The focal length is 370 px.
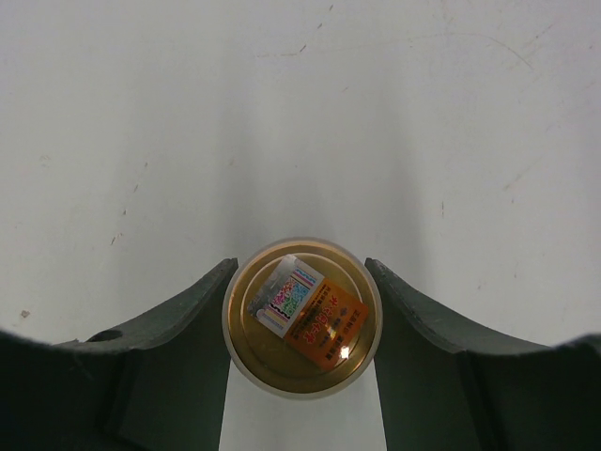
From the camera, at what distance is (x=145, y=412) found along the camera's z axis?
0.209 feet

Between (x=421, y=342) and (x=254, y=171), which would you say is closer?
(x=421, y=342)

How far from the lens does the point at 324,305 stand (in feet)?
0.356

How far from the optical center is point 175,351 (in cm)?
7.6

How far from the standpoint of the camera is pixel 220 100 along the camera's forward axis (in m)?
0.208

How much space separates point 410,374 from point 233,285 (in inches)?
2.23

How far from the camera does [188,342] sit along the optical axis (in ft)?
0.276

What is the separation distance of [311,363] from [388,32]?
0.196 meters

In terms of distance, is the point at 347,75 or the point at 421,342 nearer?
the point at 421,342

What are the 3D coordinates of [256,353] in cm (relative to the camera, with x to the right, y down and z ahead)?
(-1.4, 3.7, 10.7)

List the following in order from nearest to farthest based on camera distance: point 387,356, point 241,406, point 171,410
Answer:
point 171,410 → point 387,356 → point 241,406

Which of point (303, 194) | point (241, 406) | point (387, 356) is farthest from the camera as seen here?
point (303, 194)

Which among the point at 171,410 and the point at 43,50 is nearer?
the point at 171,410

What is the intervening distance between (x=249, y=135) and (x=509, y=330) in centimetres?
16.7

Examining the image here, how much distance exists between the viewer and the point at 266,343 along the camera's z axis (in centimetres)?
10.8

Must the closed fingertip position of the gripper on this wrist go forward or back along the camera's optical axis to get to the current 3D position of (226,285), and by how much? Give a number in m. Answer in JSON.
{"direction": "back", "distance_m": 0.027}

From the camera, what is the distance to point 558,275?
0.183 metres

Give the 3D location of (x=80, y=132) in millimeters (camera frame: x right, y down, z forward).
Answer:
(-127, -54, 205)

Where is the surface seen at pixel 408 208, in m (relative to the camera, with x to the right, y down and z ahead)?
(0.054, -0.010, 0.192)

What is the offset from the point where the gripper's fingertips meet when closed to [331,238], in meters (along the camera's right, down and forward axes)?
(0.015, -0.011, 0.040)

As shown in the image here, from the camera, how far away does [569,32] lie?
0.214 metres

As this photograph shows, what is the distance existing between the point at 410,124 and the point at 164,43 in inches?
5.99

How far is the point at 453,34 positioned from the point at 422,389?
211 mm

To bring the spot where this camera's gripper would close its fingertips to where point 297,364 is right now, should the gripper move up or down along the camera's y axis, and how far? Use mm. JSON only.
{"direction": "down", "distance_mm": 23}

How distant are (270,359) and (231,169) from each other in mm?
119

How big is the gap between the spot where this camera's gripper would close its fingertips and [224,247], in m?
0.057

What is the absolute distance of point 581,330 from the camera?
0.582ft
